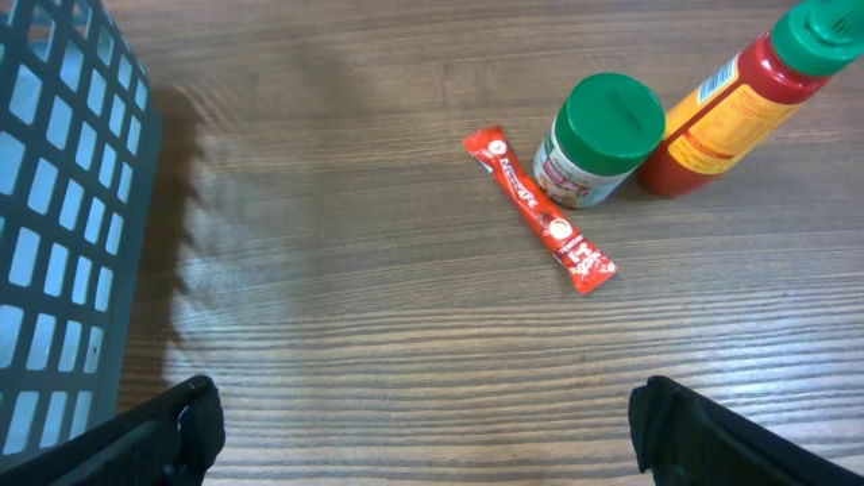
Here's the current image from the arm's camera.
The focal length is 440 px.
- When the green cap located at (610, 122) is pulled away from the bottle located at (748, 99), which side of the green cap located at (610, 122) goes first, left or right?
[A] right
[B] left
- B
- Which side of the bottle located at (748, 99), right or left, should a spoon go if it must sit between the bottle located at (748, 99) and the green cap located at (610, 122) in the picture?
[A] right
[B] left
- B
